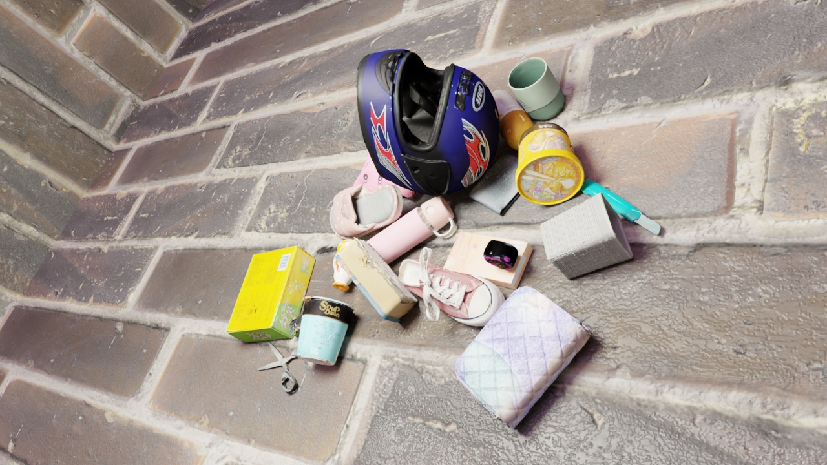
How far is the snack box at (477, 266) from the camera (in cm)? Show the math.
Opposite edges: (453, 244), (525, 268)
Physical size across the view ≈ 14.0 cm
Apparent size = √((525 − 453)² + (268 − 244)²) = 76 px
Focal length ≈ 590 px
Depth = focal length × physical size / apparent size = 590 × 14.0 / 76 = 108.7 cm
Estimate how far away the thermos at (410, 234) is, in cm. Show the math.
Opposite edges: (377, 253), (449, 204)
Physical size across the view ≈ 17.9 cm
Apparent size = √((449 − 377)² + (253 − 204)²) = 87 px
Depth = focal length × physical size / apparent size = 590 × 17.9 / 87 = 121.4 cm
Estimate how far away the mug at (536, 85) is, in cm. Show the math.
Opposite edges: (520, 62), (553, 118)
Physical size across the view ≈ 13.1 cm
Apparent size = √((553 − 520)² + (118 − 62)²) = 65 px
Depth = focal length × physical size / apparent size = 590 × 13.1 / 65 = 118.9 cm
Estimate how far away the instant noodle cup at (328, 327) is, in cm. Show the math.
Opposite edges: (331, 298), (312, 362)
Physical size across the view ≈ 13.4 cm
Apparent size = √((331 − 312)² + (362 − 298)²) = 67 px
Depth = focal length × physical size / apparent size = 590 × 13.4 / 67 = 118.0 cm
